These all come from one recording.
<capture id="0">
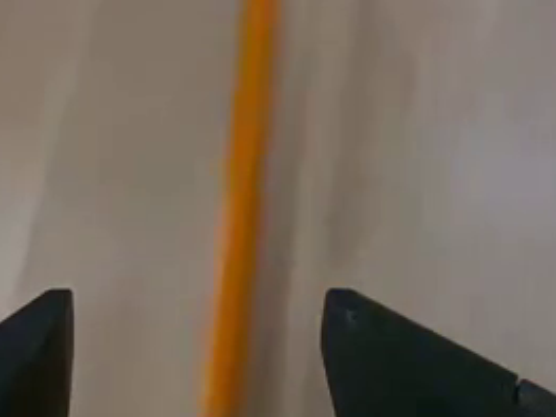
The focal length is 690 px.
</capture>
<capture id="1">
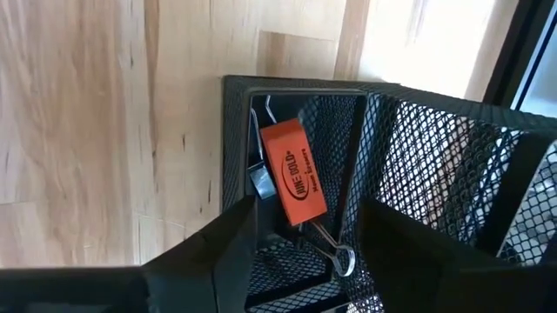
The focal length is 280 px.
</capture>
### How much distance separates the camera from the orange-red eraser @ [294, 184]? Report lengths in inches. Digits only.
6

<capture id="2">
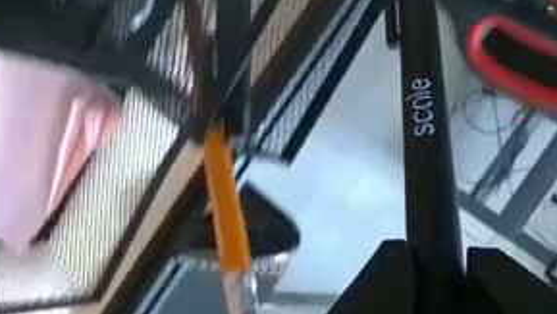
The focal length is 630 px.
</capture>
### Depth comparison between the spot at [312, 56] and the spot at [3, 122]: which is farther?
spot at [312, 56]

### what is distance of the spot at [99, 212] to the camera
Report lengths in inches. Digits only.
13

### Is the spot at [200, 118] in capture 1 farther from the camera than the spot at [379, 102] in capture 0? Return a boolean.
False

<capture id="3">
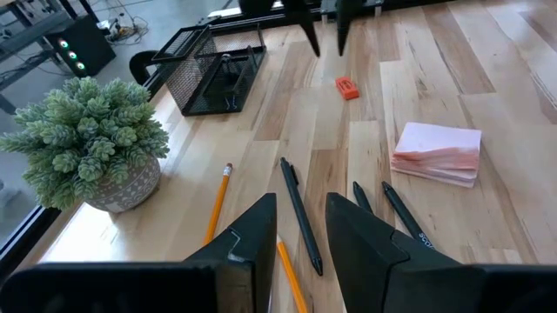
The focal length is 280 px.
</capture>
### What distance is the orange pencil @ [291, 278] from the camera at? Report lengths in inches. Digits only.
9

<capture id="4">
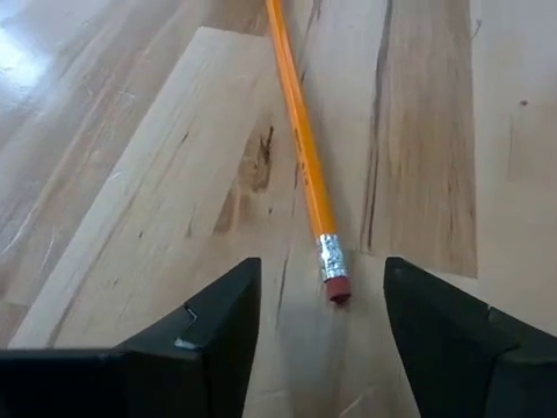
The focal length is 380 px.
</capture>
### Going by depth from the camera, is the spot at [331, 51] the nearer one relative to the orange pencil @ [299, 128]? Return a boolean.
False

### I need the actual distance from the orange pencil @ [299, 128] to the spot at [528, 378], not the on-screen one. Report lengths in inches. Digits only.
5

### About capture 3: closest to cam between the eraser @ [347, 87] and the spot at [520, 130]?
spot at [520, 130]

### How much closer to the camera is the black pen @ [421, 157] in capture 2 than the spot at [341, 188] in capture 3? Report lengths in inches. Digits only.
7

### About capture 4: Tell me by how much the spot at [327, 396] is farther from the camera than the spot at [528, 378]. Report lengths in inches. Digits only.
2

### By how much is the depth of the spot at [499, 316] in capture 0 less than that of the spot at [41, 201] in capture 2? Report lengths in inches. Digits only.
5

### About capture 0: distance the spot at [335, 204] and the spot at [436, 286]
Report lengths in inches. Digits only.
1

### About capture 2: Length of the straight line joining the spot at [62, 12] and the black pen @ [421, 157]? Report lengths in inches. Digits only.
6

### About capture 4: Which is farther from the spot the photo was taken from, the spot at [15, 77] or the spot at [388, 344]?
spot at [15, 77]

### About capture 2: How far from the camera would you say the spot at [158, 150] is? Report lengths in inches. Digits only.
13

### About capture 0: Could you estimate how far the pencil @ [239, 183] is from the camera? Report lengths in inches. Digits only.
6

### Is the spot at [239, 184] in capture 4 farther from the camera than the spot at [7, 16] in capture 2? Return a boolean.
False

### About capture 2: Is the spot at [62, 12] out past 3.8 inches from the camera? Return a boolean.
True

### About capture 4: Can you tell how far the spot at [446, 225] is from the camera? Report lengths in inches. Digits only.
5

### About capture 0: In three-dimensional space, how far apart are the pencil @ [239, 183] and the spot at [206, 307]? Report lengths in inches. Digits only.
1

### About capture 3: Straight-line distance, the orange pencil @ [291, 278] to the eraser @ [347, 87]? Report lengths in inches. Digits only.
11

